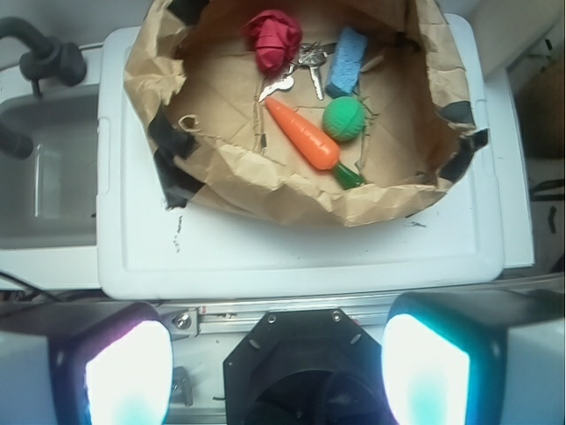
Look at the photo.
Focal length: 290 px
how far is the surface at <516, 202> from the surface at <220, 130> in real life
32.4 centimetres

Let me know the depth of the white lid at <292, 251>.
28.8 centimetres

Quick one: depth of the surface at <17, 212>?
29.2 centimetres

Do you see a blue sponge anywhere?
Yep

